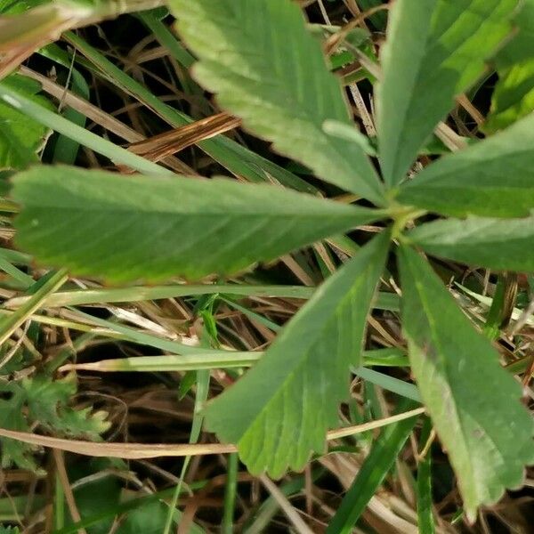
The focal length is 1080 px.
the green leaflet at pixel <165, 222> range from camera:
0.155 m
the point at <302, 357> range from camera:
0.165 m
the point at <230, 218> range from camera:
0.156 m
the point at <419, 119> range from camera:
0.165 m
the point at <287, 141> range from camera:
0.160 m
